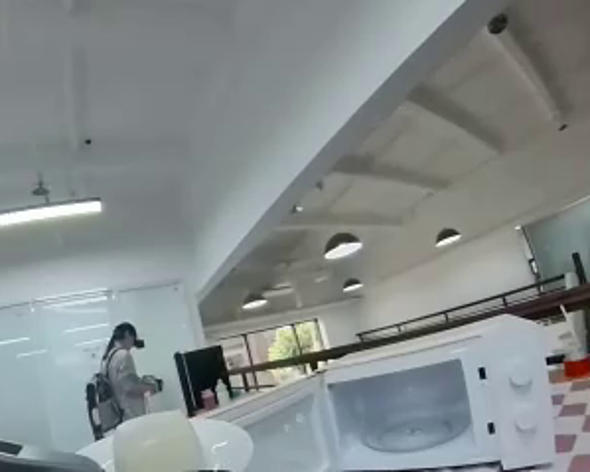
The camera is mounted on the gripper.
the depth at the point at (212,131) (feet)? 11.1
How far does the point at (52,314) lie from the point of view of this shot (feet)? 9.4
Who is nearer to the camera, the point at (137,81) or the point at (186,344)? point at (137,81)
How much distance separates the camera from the point at (435,162) (feet)? 19.1
Which one is more distant from the lens: the point at (62,202) or the point at (87,158)? point at (87,158)
